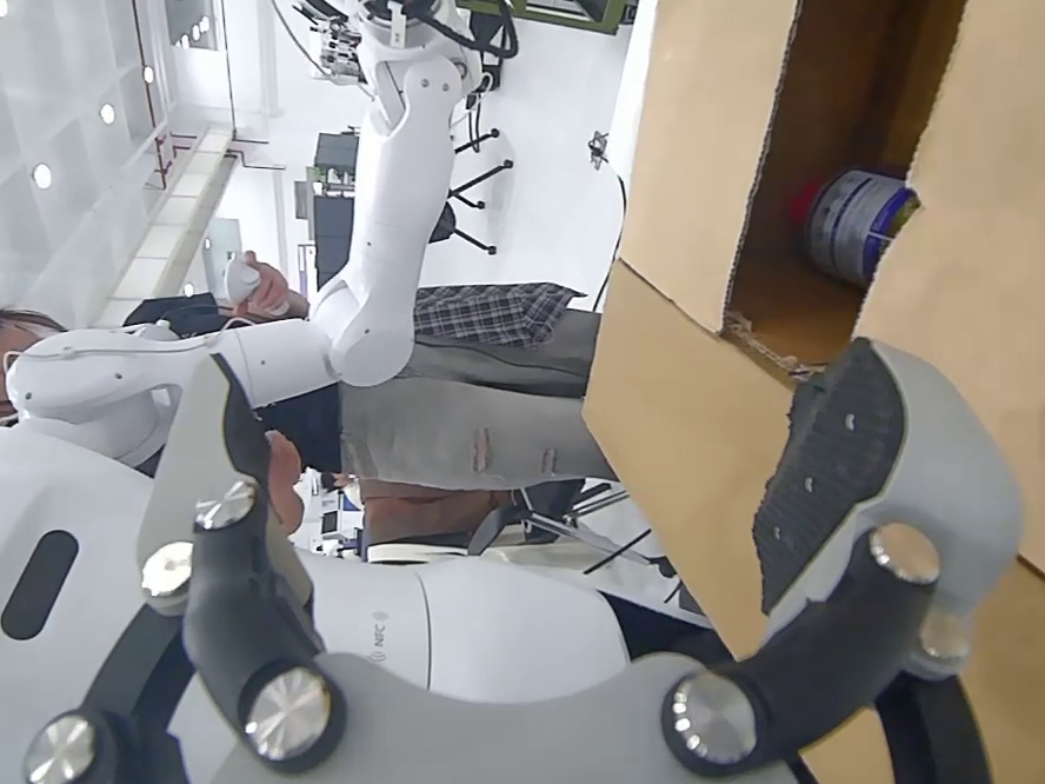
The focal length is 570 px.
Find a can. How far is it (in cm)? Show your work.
Position in the image: (847, 219)
Edge pixels: (815, 265), (875, 171)
Size in the image = sqrt((875 - 815)**2 + (265 - 171)**2) = 112 px
True size ~ 5.8 cm
Distance = focal length * true size / size in the image = 570 * 5.8 / 112 = 29.5 cm
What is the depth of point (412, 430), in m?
0.882
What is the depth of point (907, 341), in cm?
15.9
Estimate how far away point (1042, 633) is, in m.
0.127
